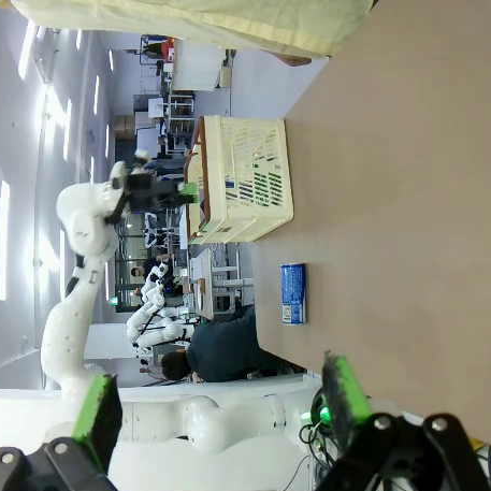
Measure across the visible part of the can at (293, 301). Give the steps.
Physical size ≈ 13.4 cm
Edge pixels: (293, 263), (293, 325)
Size in the image = 325 - 263 = 62 px
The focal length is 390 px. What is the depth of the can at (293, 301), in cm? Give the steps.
Depth = focal length · physical size / size in the image = 390 · 13.4 / 62 = 84.3 cm
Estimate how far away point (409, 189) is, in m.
0.469
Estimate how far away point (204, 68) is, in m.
4.710
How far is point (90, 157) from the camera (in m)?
4.942
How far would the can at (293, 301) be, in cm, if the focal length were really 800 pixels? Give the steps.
Depth = focal length · physical size / size in the image = 800 · 13.4 / 62 = 172.9 cm
